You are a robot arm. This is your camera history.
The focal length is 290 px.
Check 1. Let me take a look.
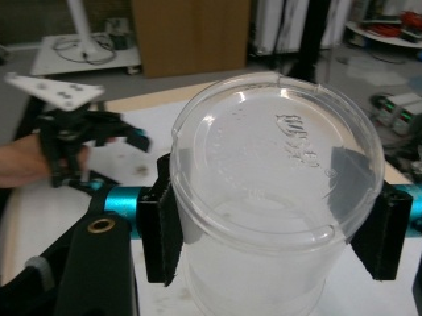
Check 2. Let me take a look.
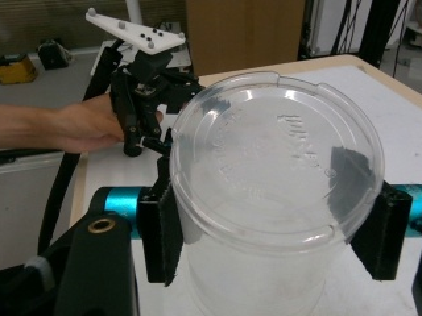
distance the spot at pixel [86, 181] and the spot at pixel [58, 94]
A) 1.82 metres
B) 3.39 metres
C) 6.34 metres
A
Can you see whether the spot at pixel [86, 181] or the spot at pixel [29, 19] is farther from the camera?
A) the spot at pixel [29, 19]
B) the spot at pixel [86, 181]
A
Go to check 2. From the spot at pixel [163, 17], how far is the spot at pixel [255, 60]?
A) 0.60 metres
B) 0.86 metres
B
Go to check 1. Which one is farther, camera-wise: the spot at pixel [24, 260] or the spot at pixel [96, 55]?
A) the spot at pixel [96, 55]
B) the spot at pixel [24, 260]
A
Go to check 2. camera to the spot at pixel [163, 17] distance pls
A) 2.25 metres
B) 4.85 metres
A
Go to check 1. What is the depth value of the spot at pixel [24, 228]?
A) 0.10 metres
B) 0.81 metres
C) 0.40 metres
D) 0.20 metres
C
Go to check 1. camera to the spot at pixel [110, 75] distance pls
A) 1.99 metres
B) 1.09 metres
A
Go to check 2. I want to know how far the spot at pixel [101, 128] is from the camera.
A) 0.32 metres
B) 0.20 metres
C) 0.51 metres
A
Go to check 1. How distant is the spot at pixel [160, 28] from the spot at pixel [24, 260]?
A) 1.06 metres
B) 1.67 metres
B
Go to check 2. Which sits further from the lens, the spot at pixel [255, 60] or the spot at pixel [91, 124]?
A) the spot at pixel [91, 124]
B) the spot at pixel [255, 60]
B
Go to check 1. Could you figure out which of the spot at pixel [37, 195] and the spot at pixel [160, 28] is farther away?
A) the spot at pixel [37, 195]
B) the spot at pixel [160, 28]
B
